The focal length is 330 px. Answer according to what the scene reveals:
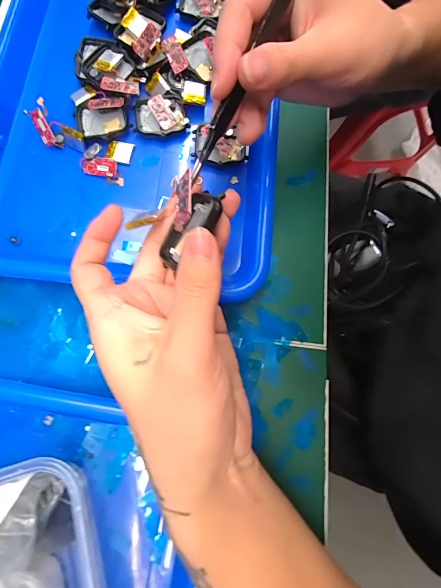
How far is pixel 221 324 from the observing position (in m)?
0.198

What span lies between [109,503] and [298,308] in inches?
7.67

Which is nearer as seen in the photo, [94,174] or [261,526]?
[261,526]

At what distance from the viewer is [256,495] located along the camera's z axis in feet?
0.606

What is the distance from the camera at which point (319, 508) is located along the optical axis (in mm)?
262

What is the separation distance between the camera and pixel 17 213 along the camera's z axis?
0.259 m

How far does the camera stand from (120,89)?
24.5cm

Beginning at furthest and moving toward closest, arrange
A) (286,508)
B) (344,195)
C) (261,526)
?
(344,195) → (286,508) → (261,526)

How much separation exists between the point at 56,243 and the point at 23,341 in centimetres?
7.8

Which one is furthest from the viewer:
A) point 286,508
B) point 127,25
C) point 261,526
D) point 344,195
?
point 344,195

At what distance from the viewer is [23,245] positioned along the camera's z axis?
253 millimetres

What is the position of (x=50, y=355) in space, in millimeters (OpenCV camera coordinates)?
(-131, 43, 257)

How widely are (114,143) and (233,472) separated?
0.248m

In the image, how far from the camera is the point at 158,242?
190 millimetres

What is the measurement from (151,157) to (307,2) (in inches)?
6.45

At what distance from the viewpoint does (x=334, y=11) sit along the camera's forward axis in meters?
0.147

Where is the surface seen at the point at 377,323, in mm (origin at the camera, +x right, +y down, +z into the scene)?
(159, 24, 360)

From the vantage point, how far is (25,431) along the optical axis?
9.87 inches

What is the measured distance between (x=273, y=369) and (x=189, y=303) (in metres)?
0.149

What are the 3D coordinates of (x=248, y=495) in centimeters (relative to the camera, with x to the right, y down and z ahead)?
(1.2, 9.1, 17.9)

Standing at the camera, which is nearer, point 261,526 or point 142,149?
point 261,526

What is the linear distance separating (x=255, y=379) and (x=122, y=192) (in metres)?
0.185

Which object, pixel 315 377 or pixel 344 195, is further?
pixel 344 195
